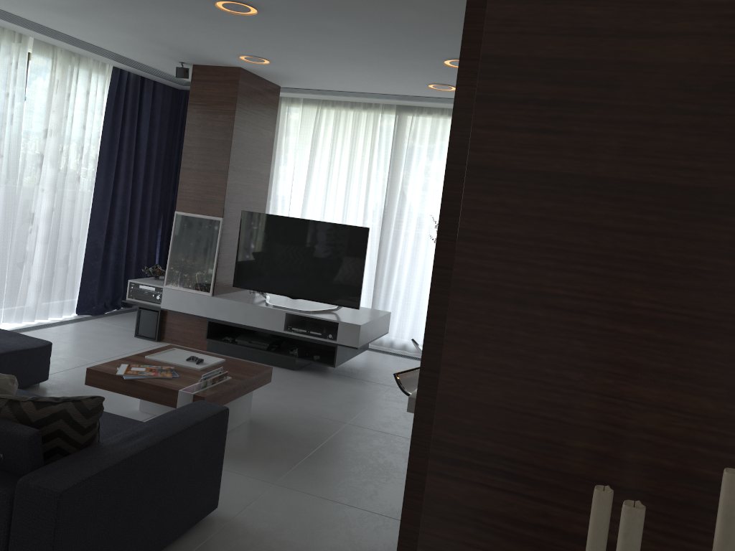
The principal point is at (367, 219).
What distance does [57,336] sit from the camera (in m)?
5.54

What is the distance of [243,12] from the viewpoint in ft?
12.6

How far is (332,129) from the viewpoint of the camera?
272 inches

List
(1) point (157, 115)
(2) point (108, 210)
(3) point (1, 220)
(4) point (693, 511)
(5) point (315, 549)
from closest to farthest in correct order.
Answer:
(4) point (693, 511)
(5) point (315, 549)
(3) point (1, 220)
(2) point (108, 210)
(1) point (157, 115)

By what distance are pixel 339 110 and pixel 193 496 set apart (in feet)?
15.9

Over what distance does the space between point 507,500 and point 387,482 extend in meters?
2.96

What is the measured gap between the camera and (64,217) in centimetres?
615

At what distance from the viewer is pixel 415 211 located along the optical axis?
6645mm

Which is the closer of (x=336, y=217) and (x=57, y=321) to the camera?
(x=57, y=321)

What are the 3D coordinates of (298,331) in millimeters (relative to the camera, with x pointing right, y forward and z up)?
(-576, 5328, -943)

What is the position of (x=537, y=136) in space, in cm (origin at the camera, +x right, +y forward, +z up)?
(19, 69, 9)

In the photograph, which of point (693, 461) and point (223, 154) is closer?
point (693, 461)

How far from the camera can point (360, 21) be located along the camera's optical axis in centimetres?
376

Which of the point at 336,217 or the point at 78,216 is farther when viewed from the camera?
the point at 336,217

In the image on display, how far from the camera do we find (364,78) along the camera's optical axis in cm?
544

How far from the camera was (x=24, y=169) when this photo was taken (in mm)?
5592

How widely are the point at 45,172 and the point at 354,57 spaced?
3.16 meters

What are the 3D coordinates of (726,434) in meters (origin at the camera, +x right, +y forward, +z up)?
(0.36, 0.63, -0.21)

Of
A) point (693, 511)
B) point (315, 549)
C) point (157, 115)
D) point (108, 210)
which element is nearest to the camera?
point (693, 511)

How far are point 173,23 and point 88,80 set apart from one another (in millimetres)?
2251

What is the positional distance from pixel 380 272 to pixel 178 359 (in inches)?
118

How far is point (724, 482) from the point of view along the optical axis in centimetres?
42

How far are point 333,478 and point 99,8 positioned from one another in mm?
3305
